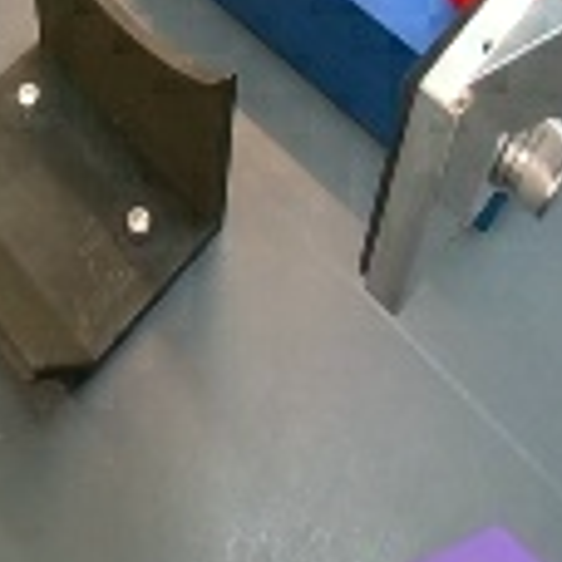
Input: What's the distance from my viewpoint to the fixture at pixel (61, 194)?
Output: About 33.0 cm.
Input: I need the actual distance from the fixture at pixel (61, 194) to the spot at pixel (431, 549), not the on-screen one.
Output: It's about 18.5 cm.
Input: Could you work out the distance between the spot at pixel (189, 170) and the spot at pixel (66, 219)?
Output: Looks like 5.6 cm.
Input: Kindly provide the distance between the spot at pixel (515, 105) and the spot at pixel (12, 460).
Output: 23.3 cm
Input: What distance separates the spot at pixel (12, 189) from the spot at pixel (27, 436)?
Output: About 8.6 cm.
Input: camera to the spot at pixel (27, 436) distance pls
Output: Around 29.2 cm.
